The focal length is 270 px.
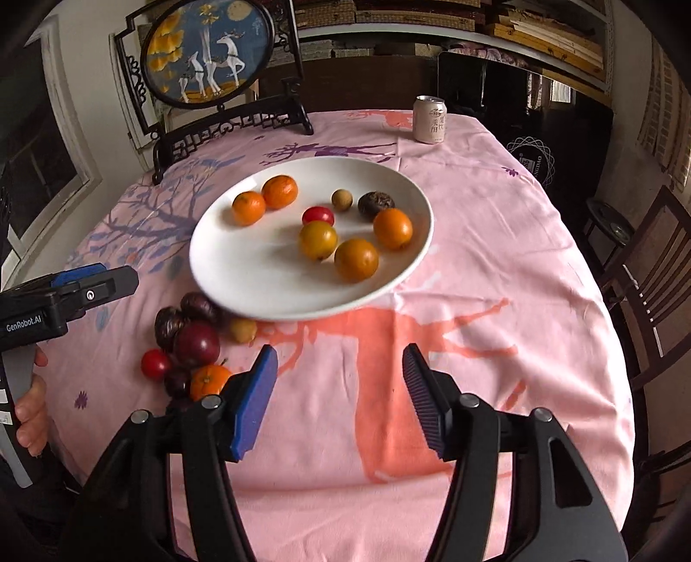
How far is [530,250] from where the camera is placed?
23.6cm

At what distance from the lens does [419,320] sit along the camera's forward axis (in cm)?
20.7

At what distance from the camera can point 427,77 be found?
83.3 cm

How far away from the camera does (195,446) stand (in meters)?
0.053

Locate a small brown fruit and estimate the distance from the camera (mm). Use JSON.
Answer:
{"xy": [342, 200], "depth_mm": 286}

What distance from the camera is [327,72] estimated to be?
0.920m

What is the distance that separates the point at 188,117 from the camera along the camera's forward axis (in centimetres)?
108.8

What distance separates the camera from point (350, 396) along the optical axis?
17.6 cm

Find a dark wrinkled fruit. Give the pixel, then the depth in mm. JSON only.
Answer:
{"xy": [375, 203], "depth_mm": 268}

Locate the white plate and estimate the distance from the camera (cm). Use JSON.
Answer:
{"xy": [242, 285], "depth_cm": 24.0}

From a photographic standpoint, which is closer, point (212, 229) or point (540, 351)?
point (540, 351)

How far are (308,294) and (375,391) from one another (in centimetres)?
10.0

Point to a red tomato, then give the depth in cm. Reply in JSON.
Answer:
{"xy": [317, 215], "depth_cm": 26.1}

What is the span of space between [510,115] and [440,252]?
8.886 ft

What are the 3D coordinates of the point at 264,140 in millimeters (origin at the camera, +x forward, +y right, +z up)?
(514, -173, 317)

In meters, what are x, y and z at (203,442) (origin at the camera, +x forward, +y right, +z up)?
(0.055, -0.038, -0.043)

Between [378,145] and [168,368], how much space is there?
45.7cm

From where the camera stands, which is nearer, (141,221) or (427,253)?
(427,253)

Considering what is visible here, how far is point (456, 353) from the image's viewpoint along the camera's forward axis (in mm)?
185

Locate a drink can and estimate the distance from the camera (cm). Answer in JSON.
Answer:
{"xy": [429, 119], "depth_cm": 40.1}

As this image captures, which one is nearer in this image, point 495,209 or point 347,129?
point 495,209

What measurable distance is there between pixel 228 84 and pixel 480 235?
583mm
